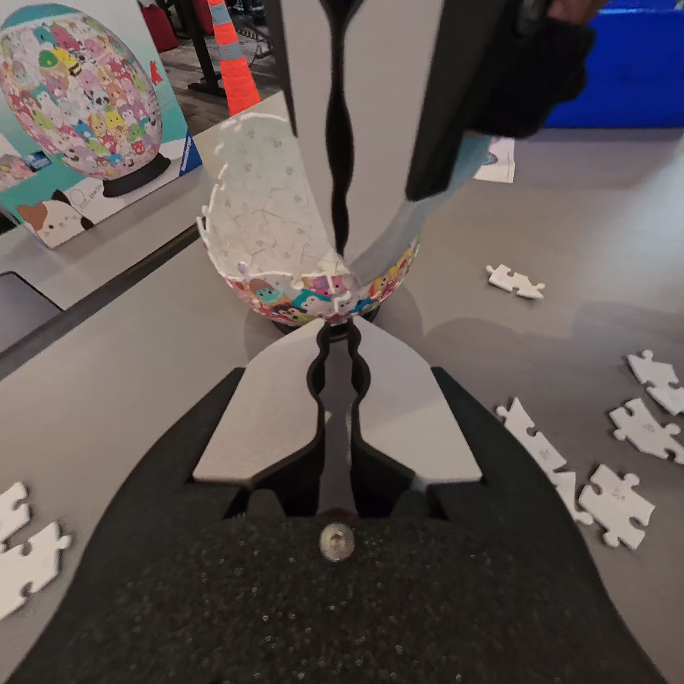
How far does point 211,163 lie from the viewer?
35.8 cm

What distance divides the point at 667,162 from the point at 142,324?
1.849 feet

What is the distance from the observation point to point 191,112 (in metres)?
2.095

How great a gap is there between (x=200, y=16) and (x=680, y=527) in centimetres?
461.2

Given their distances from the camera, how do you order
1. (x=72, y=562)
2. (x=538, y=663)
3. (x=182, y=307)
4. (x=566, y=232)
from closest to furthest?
(x=538, y=663) < (x=72, y=562) < (x=182, y=307) < (x=566, y=232)

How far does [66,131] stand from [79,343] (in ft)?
0.626

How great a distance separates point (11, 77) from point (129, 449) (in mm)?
288

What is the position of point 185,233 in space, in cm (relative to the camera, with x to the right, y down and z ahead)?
(-15.6, -10.8, 28.5)

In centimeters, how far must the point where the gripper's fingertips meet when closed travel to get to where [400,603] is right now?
11.2

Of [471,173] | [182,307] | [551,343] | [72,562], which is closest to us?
[471,173]

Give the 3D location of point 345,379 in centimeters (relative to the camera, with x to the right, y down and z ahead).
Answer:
(0.3, 2.5, 19.3)

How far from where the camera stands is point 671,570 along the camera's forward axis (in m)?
0.133

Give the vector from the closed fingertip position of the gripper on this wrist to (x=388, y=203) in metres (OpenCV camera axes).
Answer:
(0.015, -0.031, -0.059)

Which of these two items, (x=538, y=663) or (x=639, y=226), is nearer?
(x=538, y=663)

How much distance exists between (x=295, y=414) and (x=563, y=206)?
350mm

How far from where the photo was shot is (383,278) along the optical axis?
14.3 cm

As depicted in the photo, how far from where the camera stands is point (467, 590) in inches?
1.71

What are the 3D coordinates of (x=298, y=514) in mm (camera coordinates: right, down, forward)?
(-23, 91, 151)

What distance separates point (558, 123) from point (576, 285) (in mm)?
289

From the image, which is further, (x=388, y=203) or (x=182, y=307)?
(x=182, y=307)

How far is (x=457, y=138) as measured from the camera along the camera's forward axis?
6.5 cm

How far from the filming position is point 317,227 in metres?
0.232

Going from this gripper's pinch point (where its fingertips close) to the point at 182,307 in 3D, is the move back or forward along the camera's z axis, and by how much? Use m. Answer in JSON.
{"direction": "forward", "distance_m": 0.088}

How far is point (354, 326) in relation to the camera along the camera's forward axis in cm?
11.7

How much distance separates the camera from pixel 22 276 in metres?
0.258

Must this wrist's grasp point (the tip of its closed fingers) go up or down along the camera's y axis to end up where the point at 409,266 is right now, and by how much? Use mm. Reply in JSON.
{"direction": "up", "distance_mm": 32}

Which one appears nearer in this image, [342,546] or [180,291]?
[342,546]
